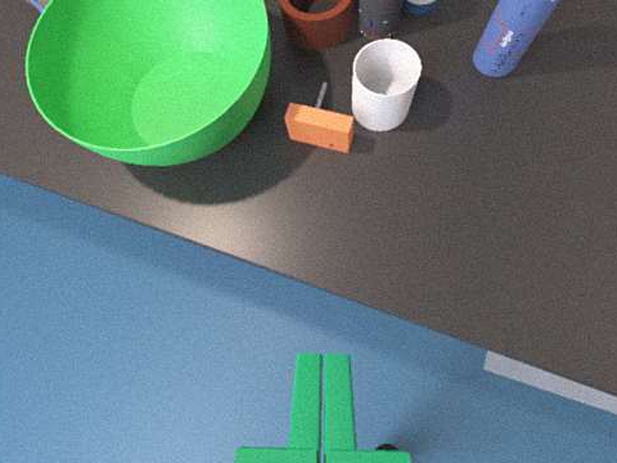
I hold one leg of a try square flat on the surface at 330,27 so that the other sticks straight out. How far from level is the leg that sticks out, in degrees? 0
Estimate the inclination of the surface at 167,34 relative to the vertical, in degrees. 38
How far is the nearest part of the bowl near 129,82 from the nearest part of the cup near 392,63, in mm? 90
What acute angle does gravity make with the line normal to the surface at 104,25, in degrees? 68
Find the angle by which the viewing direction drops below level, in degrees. 75
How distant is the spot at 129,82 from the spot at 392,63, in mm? 343
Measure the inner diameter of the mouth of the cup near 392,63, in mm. 69
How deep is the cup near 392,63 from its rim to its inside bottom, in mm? 62
